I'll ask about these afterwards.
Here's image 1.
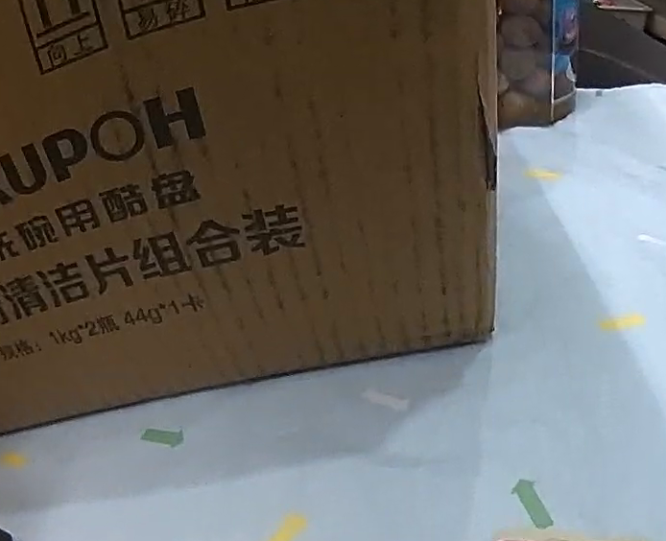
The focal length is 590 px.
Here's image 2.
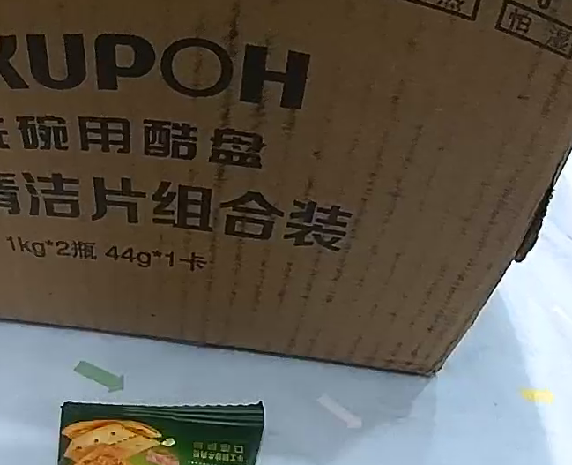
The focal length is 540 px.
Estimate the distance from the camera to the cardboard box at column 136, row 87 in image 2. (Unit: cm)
Approx. 9.9 centimetres.
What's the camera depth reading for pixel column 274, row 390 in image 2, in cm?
Approx. 14.8 centimetres.
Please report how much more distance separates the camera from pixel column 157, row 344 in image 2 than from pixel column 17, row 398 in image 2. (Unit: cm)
Approx. 2.3 centimetres.
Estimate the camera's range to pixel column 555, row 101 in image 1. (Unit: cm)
Approx. 28.3 centimetres.
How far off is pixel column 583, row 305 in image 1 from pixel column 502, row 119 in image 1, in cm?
Approx. 14.1 centimetres.
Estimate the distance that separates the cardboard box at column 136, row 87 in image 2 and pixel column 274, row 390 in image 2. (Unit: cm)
Approx. 9.0 centimetres.
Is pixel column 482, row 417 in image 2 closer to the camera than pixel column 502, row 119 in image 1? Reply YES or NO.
YES.
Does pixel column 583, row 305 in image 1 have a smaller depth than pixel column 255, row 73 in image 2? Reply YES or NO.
NO.
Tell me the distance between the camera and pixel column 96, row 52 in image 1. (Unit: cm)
Approx. 11.3 centimetres.
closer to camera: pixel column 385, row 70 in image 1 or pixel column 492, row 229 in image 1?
Pixel column 385, row 70 in image 1.
